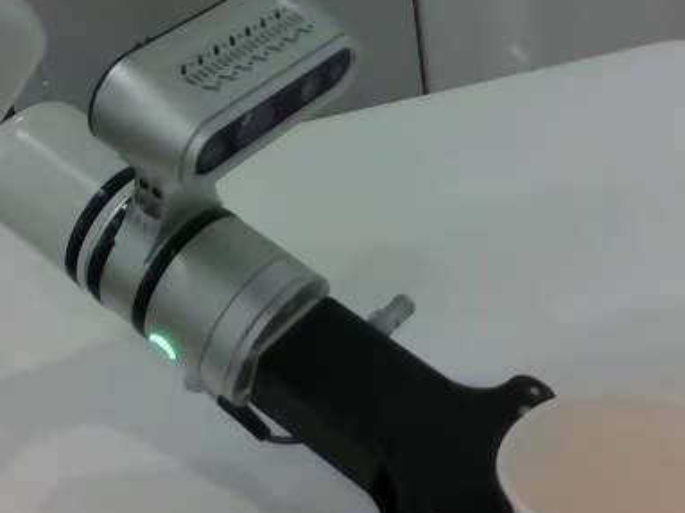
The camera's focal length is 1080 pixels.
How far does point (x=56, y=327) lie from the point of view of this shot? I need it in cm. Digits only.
59
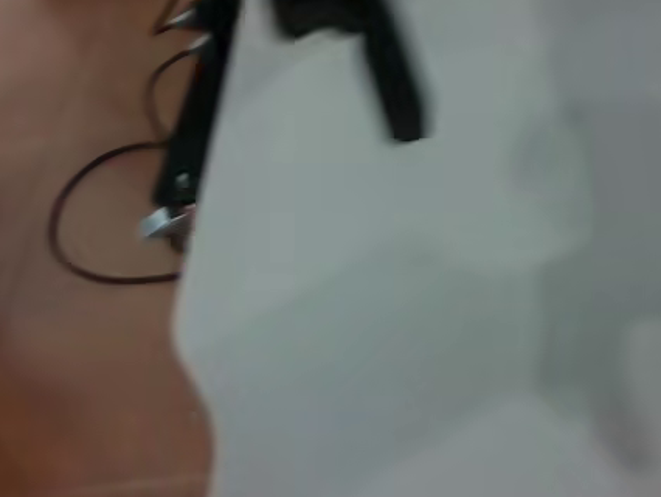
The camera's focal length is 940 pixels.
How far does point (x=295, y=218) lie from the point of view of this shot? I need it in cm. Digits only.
35
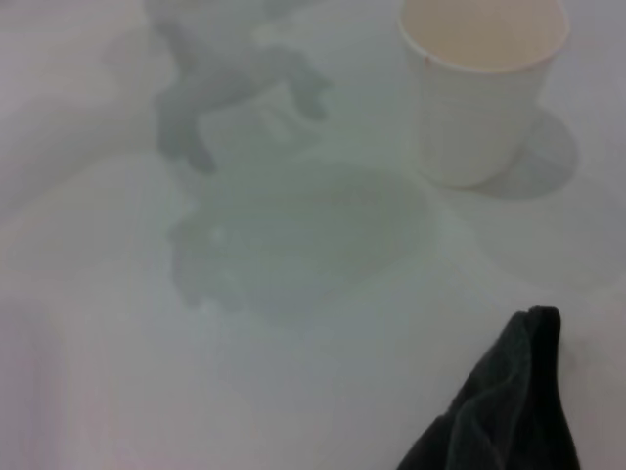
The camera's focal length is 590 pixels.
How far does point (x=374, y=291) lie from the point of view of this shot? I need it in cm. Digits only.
28
